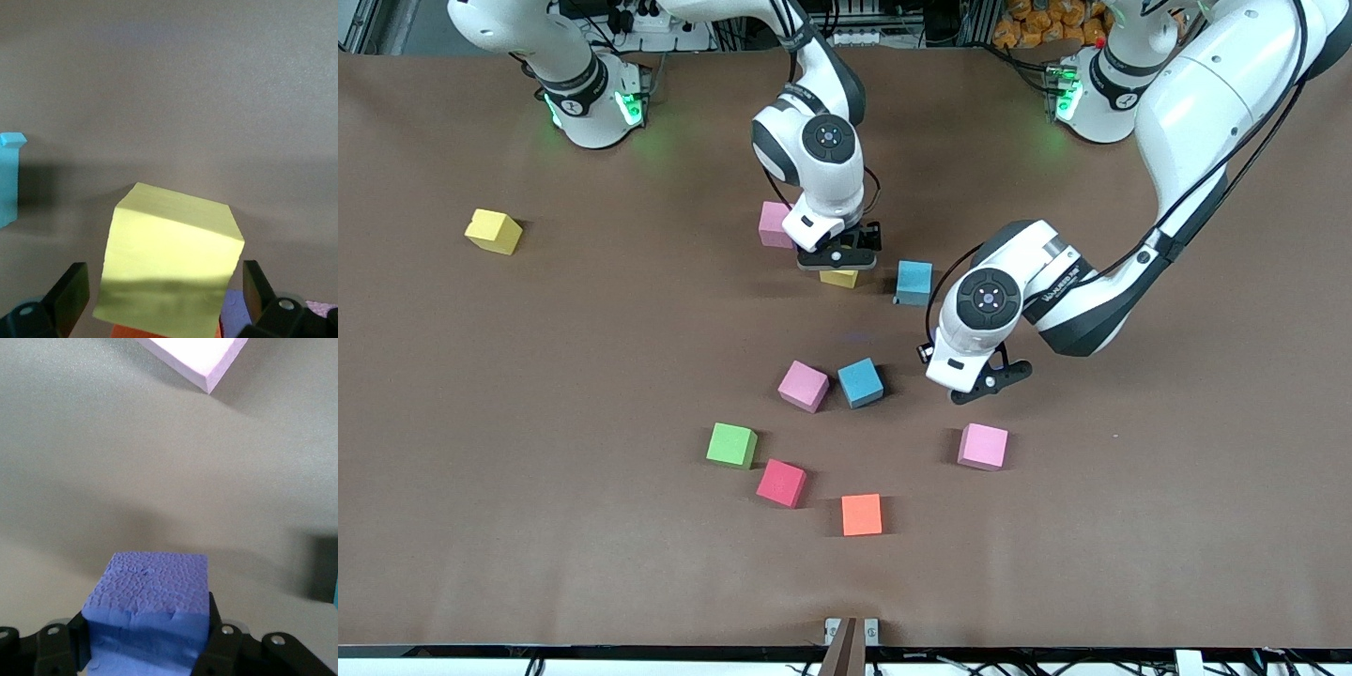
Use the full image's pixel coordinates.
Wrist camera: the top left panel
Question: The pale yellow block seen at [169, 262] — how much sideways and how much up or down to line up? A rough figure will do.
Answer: 3mm right; 18mm up

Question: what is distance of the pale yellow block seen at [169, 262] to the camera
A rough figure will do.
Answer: 131mm

